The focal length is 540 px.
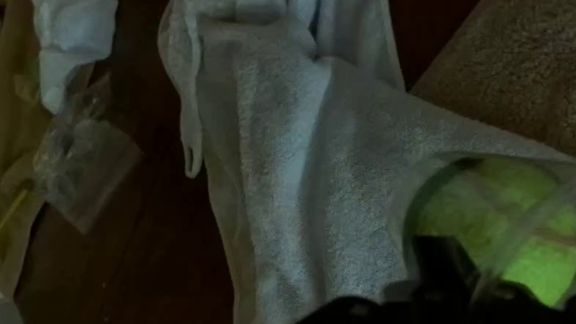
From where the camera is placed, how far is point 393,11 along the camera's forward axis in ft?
1.139

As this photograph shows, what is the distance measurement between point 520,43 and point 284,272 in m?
0.209

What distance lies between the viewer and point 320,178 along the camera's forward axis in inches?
14.06

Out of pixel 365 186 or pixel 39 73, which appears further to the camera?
pixel 39 73

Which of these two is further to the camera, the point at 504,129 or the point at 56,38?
the point at 56,38

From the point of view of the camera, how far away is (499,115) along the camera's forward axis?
29.2 centimetres

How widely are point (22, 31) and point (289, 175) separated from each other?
50.7 cm

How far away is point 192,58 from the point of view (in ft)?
1.350

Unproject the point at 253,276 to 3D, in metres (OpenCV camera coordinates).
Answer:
(-0.028, 0.095, 0.440)

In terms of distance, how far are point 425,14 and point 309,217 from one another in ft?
0.491

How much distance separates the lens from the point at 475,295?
0.403 ft

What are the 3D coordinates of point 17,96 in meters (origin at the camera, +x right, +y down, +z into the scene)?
(-0.343, -0.082, 0.734)

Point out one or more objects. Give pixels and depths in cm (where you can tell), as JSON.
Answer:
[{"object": "crumpled white cloth", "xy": [340, 154], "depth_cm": 35.3}, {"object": "yellow-green tennis ball", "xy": [493, 212]}]

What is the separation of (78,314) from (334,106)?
51.6cm

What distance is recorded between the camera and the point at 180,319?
53.6 centimetres

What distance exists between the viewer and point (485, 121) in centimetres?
29.8

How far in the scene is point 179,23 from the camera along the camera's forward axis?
0.412 meters

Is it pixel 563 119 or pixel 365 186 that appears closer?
pixel 563 119
